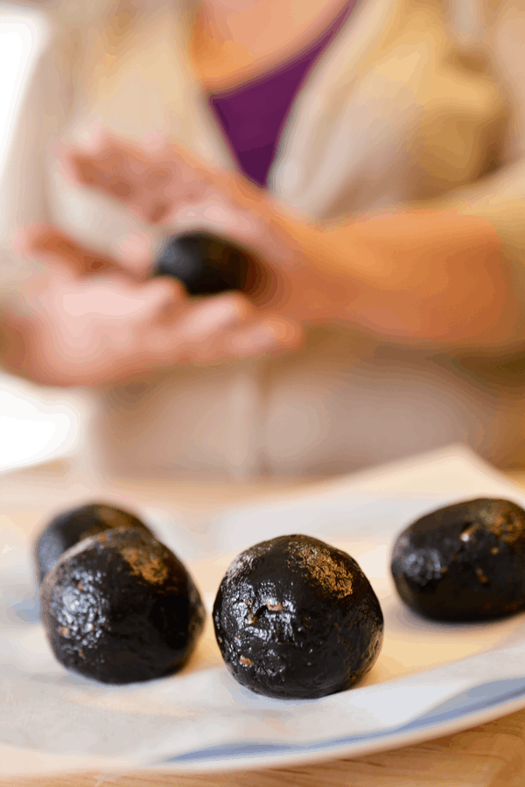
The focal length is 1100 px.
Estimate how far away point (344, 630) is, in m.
0.28
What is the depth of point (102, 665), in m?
0.28
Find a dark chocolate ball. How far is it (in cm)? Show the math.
Position in the image: (297, 619)
Edges: (222, 581), (374, 659)
Apparent size = √((374 - 222)² + (659 - 581)²) = 171 px
Real size ≈ 4.3 cm
Depth = focal length × real size / apparent size = 1100 × 4.3 / 171 = 27.7 cm
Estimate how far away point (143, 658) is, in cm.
28.6
